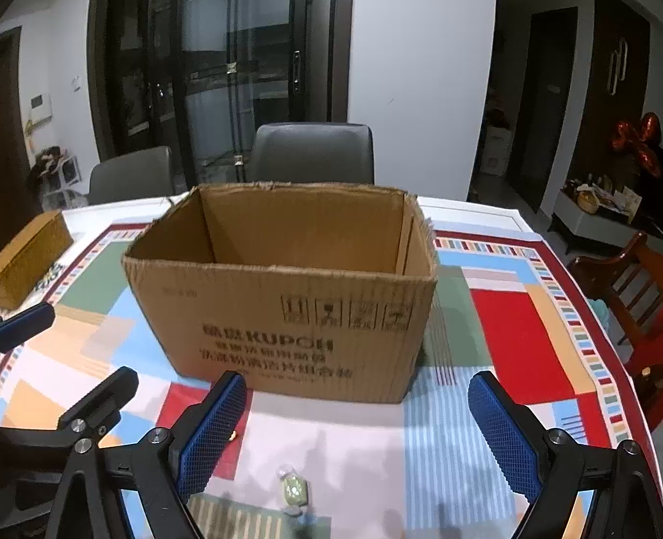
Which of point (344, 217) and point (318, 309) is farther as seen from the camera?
point (344, 217)

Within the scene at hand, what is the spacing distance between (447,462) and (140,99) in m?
2.43

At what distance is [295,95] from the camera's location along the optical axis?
48.29 inches

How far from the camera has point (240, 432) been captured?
0.771 feet

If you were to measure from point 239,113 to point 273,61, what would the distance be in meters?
0.32

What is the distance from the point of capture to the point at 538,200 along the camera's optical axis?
2.26m

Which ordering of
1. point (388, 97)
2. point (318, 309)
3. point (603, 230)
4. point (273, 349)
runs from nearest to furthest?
point (318, 309) < point (273, 349) < point (388, 97) < point (603, 230)

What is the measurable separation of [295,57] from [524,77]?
8.765 ft

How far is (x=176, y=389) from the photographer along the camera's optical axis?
26.7 centimetres

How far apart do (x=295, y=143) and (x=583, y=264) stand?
852 millimetres

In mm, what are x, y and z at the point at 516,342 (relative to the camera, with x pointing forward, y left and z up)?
(306, -224, -87)

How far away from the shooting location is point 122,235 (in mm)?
544

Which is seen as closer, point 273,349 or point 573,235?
point 273,349

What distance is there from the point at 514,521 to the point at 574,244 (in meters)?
2.36

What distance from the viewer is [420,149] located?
1.22m

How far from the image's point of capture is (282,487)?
19.5 centimetres

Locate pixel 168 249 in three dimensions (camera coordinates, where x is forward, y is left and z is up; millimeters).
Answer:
(258, 157, 21)

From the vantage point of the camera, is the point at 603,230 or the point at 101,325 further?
the point at 603,230

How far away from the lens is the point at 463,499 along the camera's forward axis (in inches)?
6.89

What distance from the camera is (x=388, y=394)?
0.789 feet

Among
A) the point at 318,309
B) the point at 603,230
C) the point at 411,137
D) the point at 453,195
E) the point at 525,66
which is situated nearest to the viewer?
the point at 318,309

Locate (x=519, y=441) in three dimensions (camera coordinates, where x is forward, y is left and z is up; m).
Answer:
(0.064, -0.054, -0.050)

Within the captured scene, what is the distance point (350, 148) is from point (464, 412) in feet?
2.50
